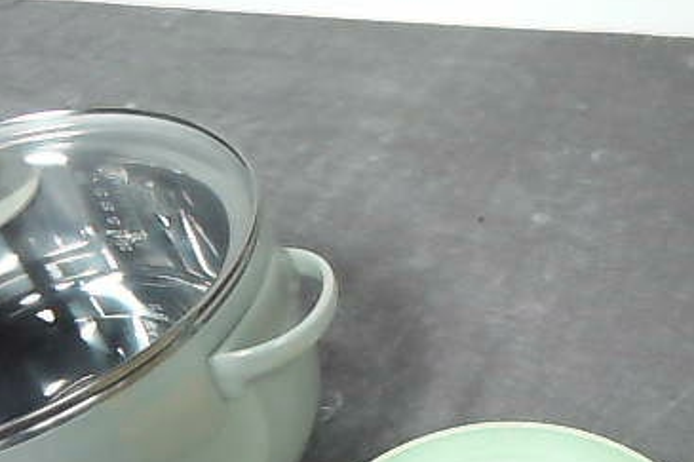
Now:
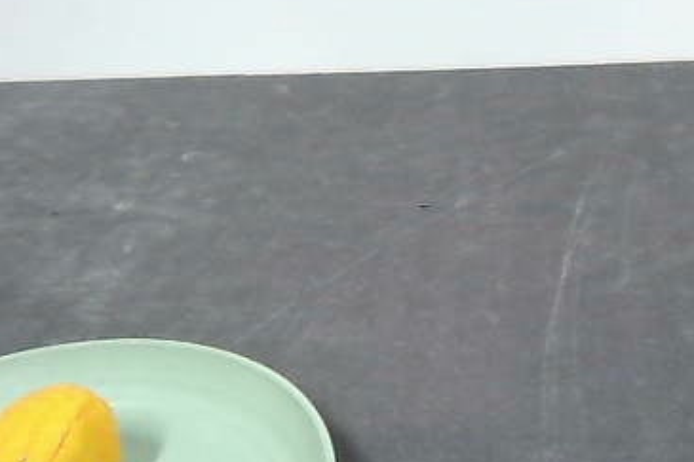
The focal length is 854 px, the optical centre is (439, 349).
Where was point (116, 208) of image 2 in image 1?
[535, 220]
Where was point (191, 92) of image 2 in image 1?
[597, 57]
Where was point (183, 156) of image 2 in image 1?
[593, 156]
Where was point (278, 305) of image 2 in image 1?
[690, 381]
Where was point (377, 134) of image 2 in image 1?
out of view
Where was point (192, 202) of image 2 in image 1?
[604, 223]
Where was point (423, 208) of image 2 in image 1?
out of view
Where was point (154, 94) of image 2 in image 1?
[561, 56]
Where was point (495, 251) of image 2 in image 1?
out of view
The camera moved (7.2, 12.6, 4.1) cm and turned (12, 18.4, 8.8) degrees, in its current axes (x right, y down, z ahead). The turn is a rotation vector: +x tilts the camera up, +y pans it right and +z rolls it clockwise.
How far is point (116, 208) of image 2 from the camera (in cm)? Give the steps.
Same point in image 1: (535, 220)
Lens distortion: small
Corrected for the turn = (535, 220) rotated by (-12, -18.4, -8.8) degrees = (251, 408)
Disparity in y = 408 - 208 = 200 px
Pixels from centre = 408 - 349 = 59 px
Depth = (focal length * move down - pixels from centre * move ahead) / disparity = (854 * 12.6 - 59 * 4.1) / 200 = (10760.4 - 241.9) / 200 = 10518.5 / 200 = 52.6 cm
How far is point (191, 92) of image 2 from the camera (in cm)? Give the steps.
Same point in image 1: (597, 57)
Lens distortion: small
Corrected for the turn = (597, 57) rotated by (-12, -18.4, -8.8) degrees = (288, 248)
Disparity in y = 248 - 92 = 156 px
Pixels from centre = 248 - 349 = -101 px
Depth = (focal length * move down - pixels from centre * move ahead) / disparity = (854 * 12.6 - (-101) * 4.1) / 156 = (10760.4 - (-414.1)) / 156 = 11174.5 / 156 = 71.6 cm
